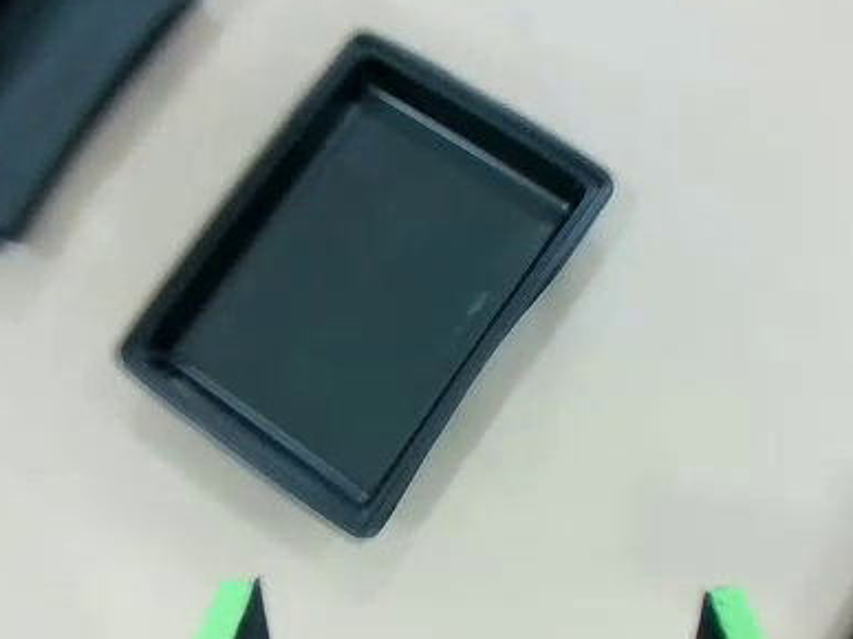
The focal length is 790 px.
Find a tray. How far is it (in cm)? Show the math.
Pixel: (322, 329)
Endpoints: (240, 453), (486, 98)
Size in pixels = √((486 - 240)² + (453 - 98)²) = 432 px
Physical size ≈ 18.6 cm
Depth = focal length · physical size / size in pixels = 790 · 18.6 / 432 = 34.0 cm
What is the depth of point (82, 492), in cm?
34.2
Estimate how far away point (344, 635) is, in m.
0.333
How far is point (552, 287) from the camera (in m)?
0.353
